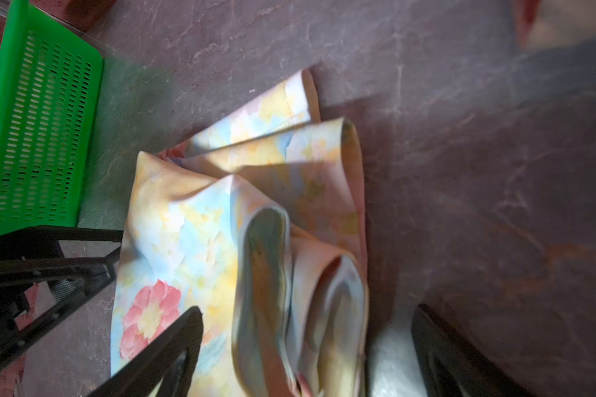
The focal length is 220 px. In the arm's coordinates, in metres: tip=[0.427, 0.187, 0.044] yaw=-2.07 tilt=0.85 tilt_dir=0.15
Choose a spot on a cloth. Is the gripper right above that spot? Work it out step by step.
Cloth: at (209, 222)
Spot straight below the gripper: (301, 320)
Offset right in the image ≈ -0.070 m
Offset up in the image ≈ 0.041 m
Image right, in the arm's axes = (cos(yaw), sin(yaw)) = (cos(-2.07), sin(-2.07)) = (-0.479, -0.878)
Image up, in the arm's axes = (-sin(yaw), cos(yaw)) = (0.878, -0.479)
Move = offset right × image right + offset up × image up = -0.070 × (-0.479, -0.878) + 0.041 × (0.878, -0.479) = (0.070, 0.042) m
New position = tip + move = (0.427, 0.187) + (0.070, 0.042) = (0.497, 0.229) m
Distance to move = √(0.070² + 0.042²) = 0.082 m
Lined up (within 0.02 m)? 0.082 ≥ 0.02, so no
